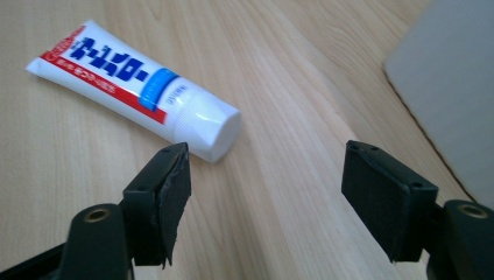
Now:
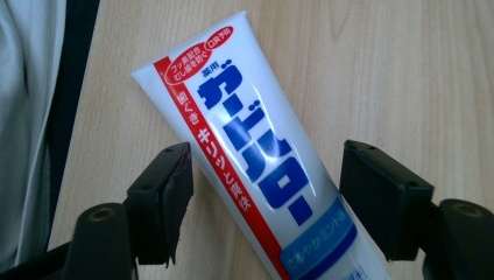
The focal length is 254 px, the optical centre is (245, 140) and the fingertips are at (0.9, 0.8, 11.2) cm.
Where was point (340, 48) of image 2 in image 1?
[163, 22]
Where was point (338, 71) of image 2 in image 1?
[166, 33]
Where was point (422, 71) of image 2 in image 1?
[219, 22]
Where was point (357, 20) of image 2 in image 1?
[167, 7]
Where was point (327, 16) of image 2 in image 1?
[148, 9]
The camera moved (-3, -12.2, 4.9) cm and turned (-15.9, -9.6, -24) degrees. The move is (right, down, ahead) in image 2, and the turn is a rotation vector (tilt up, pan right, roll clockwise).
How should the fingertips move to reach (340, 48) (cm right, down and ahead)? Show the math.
Same point in image 1: (163, 22)
Lens distortion: small
With the camera's turn undone = (163, 22) rotated by (15.9, 9.6, 24) degrees = (275, -93)
Shift in y = -93 − 48 = -141 px
Pixels from centre = -93 − 140 = -233 px
Depth = (focal length × move down − pixels from centre × move ahead) / shift = (254 × (-12.2) − (-233) × 4.9) / (-141) = (-3098.8 − (-1141.7)) / (-141) = -1957.1 / (-141) = 13.9 cm
Right of the camera = (x − centre x) × depth / focal length = (340 − 245) × 13.9 / 254 = 5.2 cm
Down from the camera = (y − centre y) × depth / focal length = (48 − 140) × 13.9 / 254 = -5.0 cm
Offset = (right, down, depth) − fingertips = (5.2, -5.0, 13.9) − (0.9, 0.8, 11.2) = (4.3, -5.8, 2.7) cm
Is that point where the fingertips would close? no
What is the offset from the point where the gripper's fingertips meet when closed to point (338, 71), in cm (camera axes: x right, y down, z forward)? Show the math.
Same point in image 1: (166, 33)
Lens distortion: small
With the camera's turn undone = (166, 33) rotated by (15.9, 9.6, 24) degrees = (273, -77)
Shift in y = -77 − 71 = -148 px
Pixels from centre = -77 − 140 = -217 px
Depth = (focal length × move down − pixels from centre × move ahead) / shift = (254 × (-12.2) − (-217) × 4.9) / (-148) = (-3098.8 − (-1063.3)) / (-148) = -2035.5 / (-148) = 13.8 cm
Right of the camera = (x − centre x) × depth / focal length = (338 − 245) × 13.8 / 254 = 5.1 cm
Down from the camera = (y − centre y) × depth / focal length = (71 − 140) × 13.8 / 254 = -3.7 cm
Offset = (right, down, depth) − fingertips = (5.1, -3.7, 13.8) − (0.9, 0.8, 11.2) = (4.2, -4.5, 2.6) cm
Is that point where the fingertips would close? no
